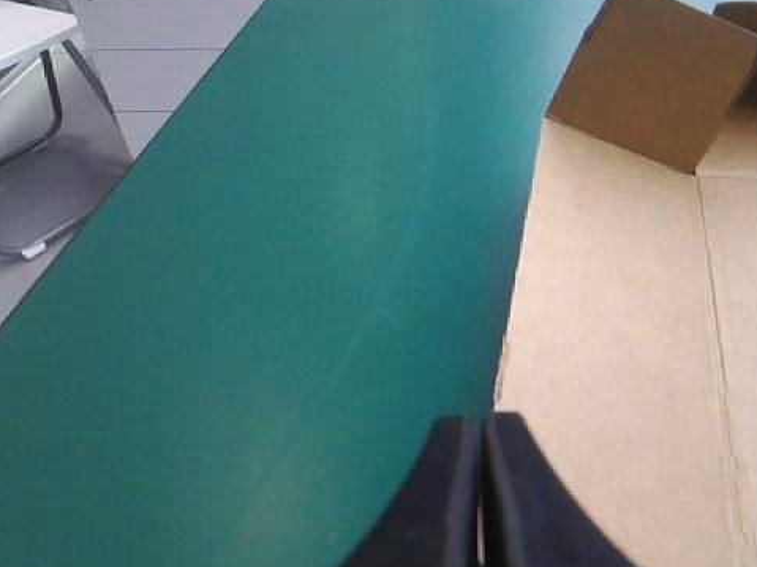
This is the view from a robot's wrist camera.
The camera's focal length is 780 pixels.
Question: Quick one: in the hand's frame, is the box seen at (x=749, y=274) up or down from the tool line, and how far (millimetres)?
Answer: Down by 77 mm.

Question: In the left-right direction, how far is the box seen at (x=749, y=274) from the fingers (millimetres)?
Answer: Right by 147 mm.

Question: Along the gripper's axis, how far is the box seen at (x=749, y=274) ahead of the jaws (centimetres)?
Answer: ~27.9 cm.

